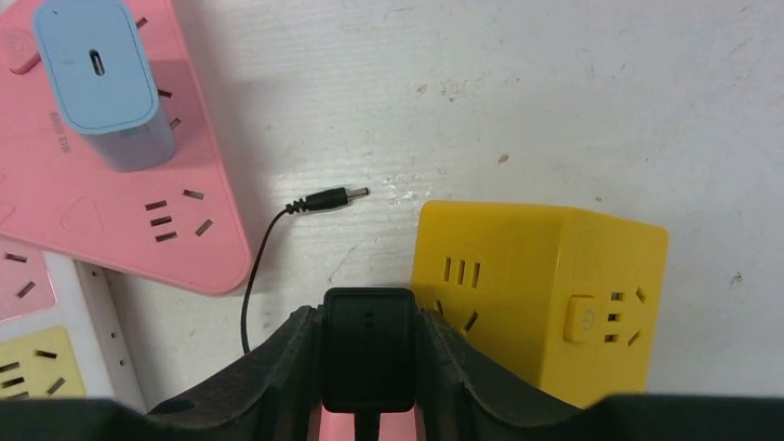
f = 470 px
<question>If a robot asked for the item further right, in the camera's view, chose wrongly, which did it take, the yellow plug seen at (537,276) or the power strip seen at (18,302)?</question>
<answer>The power strip</answer>
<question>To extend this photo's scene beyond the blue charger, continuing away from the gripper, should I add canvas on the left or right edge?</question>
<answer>Left</answer>
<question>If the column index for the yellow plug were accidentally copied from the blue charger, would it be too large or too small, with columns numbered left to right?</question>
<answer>Too small</answer>
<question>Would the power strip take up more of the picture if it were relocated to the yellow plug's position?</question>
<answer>Yes</answer>
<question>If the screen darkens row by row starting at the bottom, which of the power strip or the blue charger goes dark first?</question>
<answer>The power strip</answer>
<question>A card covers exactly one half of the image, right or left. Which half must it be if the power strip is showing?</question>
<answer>Right</answer>
